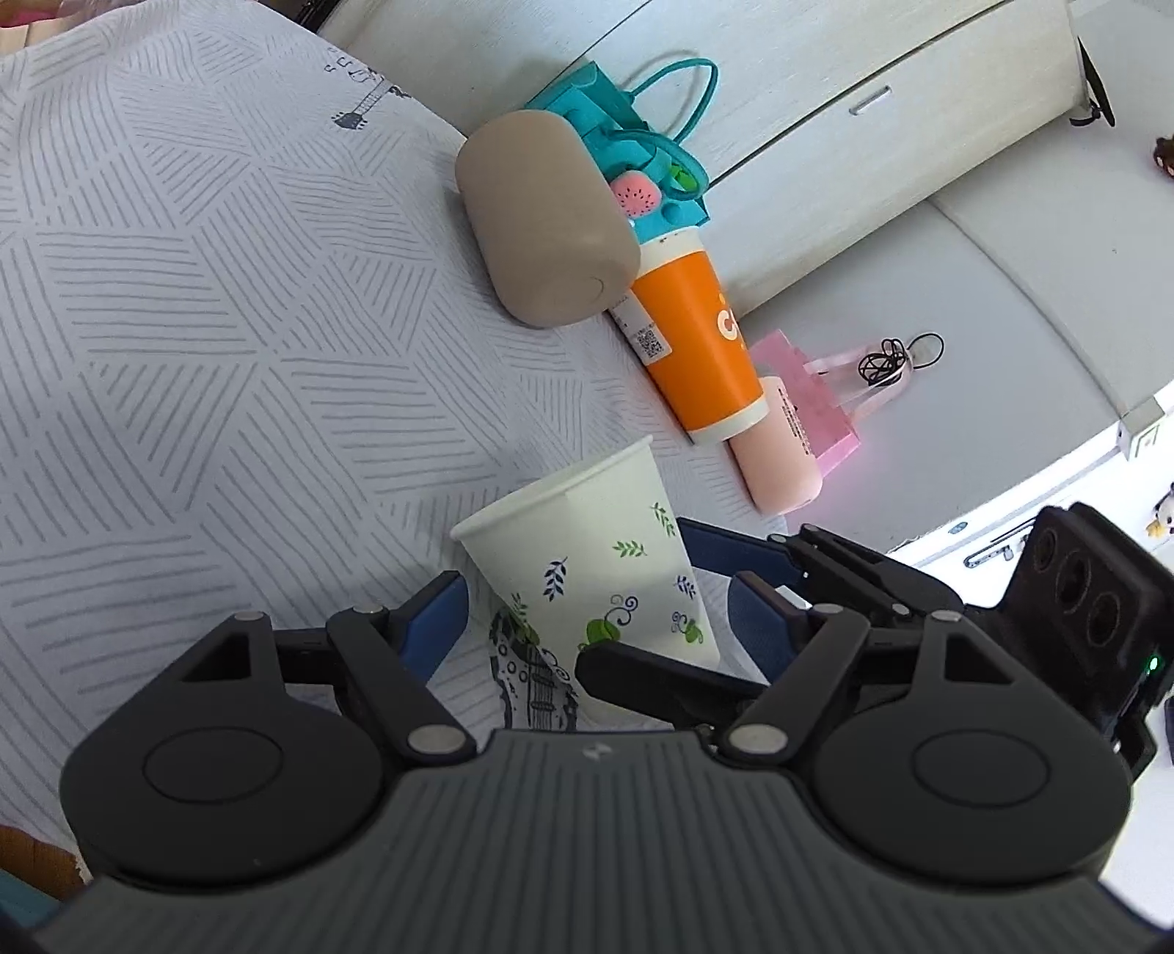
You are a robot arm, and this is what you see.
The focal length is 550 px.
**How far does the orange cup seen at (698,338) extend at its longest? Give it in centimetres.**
Maybe 13.6 cm.

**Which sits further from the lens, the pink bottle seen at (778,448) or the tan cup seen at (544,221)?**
The pink bottle is more distant.

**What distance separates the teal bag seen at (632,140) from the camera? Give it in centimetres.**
It's about 63.4 cm away.

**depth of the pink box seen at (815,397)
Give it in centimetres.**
The depth is 93.6 cm.

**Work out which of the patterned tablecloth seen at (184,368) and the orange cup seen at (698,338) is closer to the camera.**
The nearer one is the patterned tablecloth.

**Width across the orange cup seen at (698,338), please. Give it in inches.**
Around 2.7 in across.

